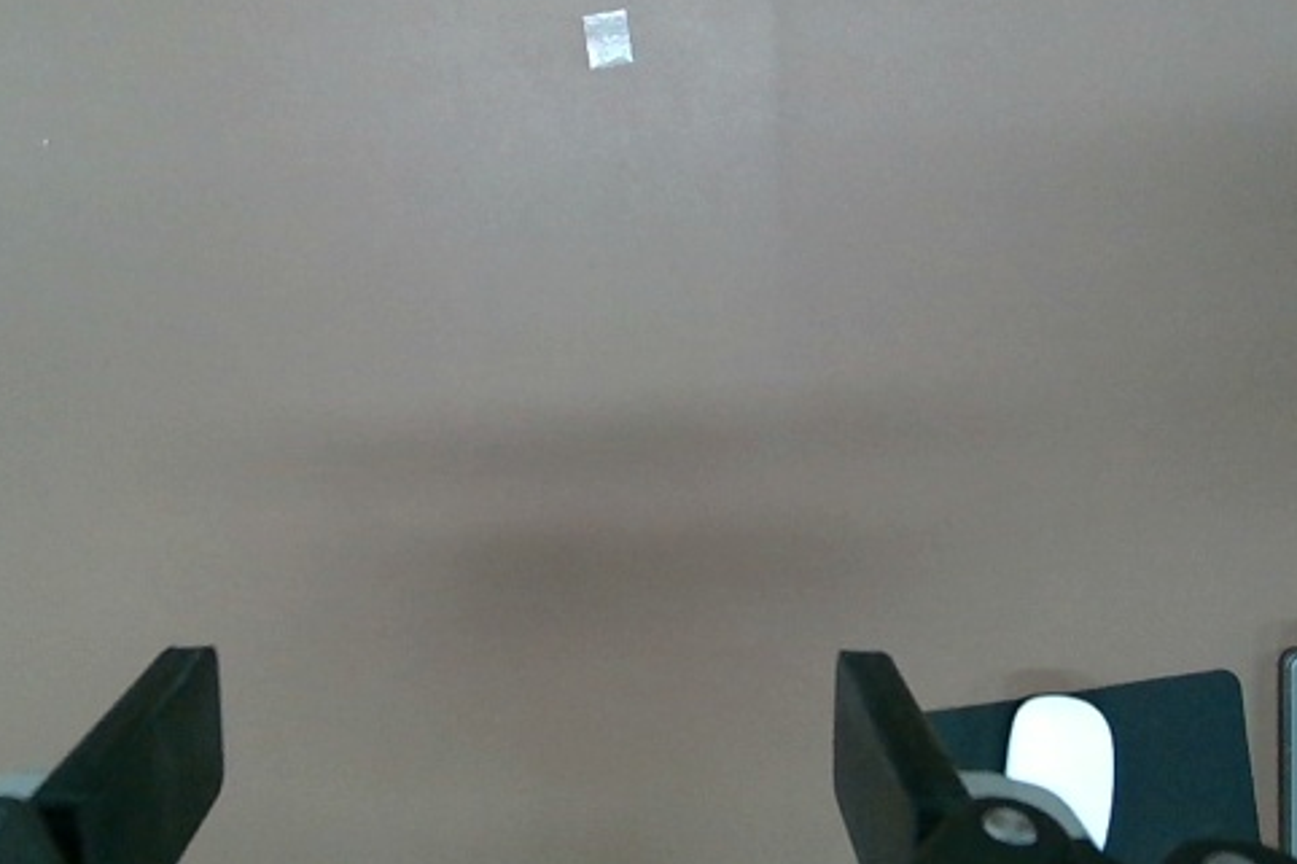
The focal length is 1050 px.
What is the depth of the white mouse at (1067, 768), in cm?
58.0
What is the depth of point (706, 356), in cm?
59.0
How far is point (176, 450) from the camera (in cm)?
60.8
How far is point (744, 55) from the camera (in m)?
0.57
